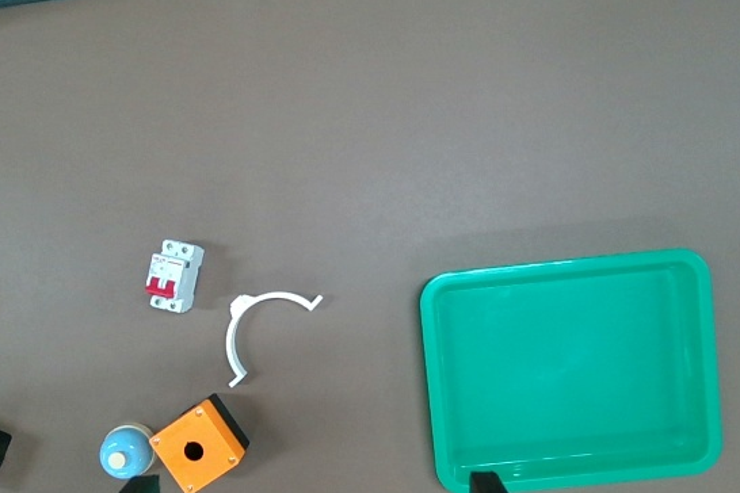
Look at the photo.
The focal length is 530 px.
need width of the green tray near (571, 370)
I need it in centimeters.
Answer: 33.3 cm.
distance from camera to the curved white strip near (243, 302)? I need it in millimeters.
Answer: 629 mm.
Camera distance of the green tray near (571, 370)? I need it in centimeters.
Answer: 62.9 cm.
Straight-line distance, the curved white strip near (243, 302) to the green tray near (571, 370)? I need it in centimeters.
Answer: 40.2 cm.
